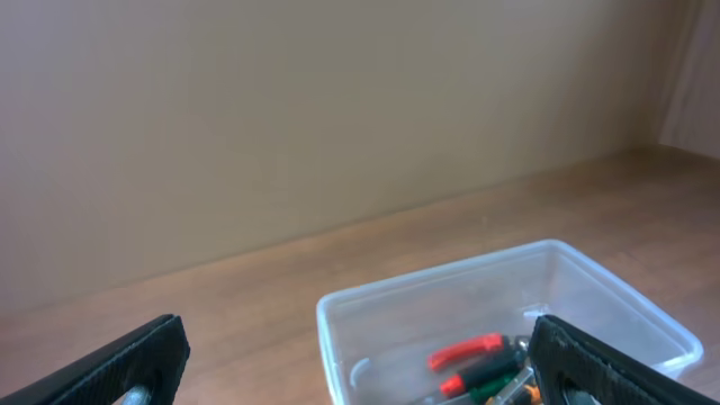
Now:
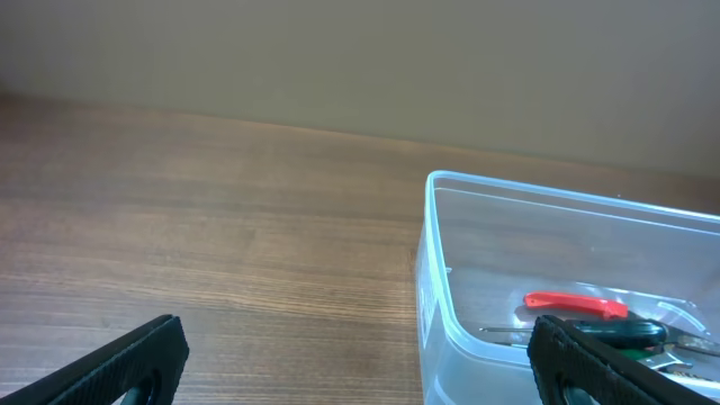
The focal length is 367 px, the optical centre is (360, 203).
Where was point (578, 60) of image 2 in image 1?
[414, 130]
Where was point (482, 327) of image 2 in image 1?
[401, 403]
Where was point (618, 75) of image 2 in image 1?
[447, 130]
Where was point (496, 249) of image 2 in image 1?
[395, 329]
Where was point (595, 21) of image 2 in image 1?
[413, 102]
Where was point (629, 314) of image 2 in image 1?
[503, 340]
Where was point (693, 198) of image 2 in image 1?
[538, 198]
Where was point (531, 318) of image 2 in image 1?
[438, 376]
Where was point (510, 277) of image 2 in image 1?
[415, 344]
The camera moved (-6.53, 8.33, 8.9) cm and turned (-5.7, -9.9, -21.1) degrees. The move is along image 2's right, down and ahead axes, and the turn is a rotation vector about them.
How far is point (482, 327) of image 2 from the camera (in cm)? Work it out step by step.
Match in image 1: (401, 403)
Lens distortion: small
With the camera's turn undone = (401, 403) rotated by (5.7, 9.9, 21.1) degrees = (395, 374)
Shift in x = 395 − 482 = -87 px
Pixels from centre = 395 − 360 = 35 px
Depth = (focal length × move right − pixels from centre × move ahead) / shift = (367 × (-6.53) − 35 × 8.9) / (-87) = (-2396.51 − 311.5) / (-87) = -2708.01 / (-87) = 31.1 cm
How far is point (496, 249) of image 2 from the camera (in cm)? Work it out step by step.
Match in image 1: (395, 329)
Lens distortion: small
With the camera's turn undone = (395, 329) rotated by (5.7, 9.9, 21.1) degrees = (416, 308)
Shift in x = 416 − 496 = -80 px
Pixels from centre = 416 − 360 = 56 px
Depth = (focal length × move right − pixels from centre × move ahead) / shift = (367 × (-6.53) − 56 × 8.9) / (-80) = (-2396.51 − 498.4) / (-80) = -2894.91 / (-80) = 36.2 cm
